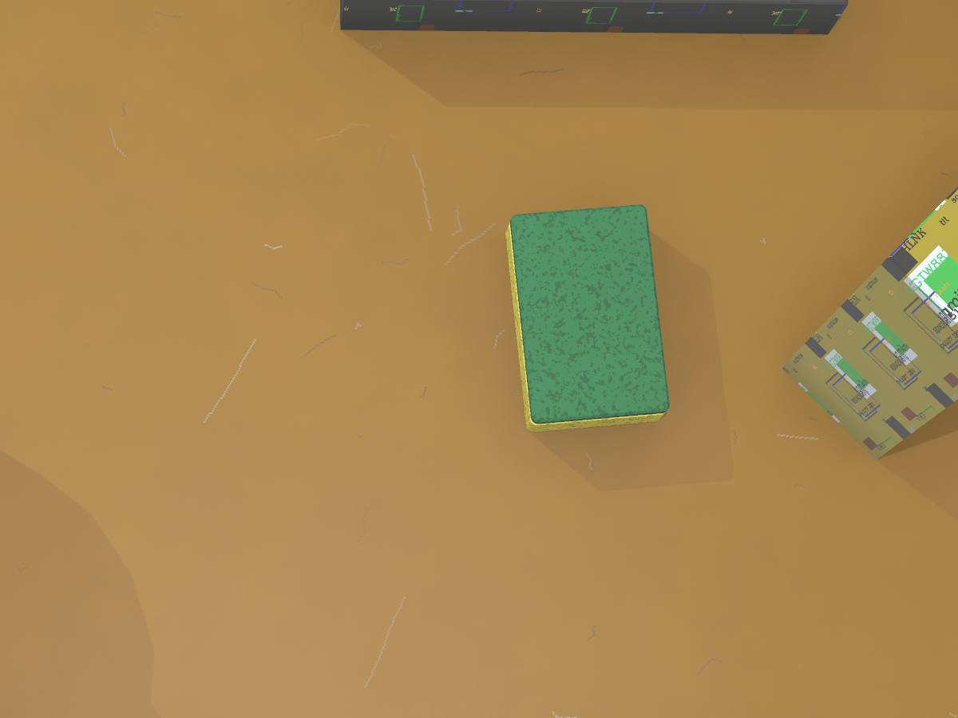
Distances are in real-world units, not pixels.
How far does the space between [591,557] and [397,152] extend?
0.20 meters

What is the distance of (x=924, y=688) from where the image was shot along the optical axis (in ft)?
4.06

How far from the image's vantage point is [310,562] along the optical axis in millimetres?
1225

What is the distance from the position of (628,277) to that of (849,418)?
0.11 m

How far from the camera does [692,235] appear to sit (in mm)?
1268

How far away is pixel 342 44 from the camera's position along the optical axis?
1272mm

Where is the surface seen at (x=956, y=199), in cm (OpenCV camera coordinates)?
(17.5, -5.9, 106.5)

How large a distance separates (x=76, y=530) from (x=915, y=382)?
1.164ft

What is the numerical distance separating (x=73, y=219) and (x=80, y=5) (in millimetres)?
96

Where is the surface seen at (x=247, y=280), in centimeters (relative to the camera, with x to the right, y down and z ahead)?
(-9.9, -3.4, 124.7)

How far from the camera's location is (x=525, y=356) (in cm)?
122.5

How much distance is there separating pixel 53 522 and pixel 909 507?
366mm

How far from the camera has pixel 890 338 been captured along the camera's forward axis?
1.12 metres

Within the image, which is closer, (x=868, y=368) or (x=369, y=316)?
(x=868, y=368)

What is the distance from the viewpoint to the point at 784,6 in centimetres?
125.2

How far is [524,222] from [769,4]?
142mm

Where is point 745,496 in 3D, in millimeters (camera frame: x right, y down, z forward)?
(114, 59, 1247)

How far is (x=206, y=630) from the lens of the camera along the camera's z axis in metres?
1.22

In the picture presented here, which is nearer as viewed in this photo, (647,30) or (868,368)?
(868,368)

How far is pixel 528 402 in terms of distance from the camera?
4.032 ft
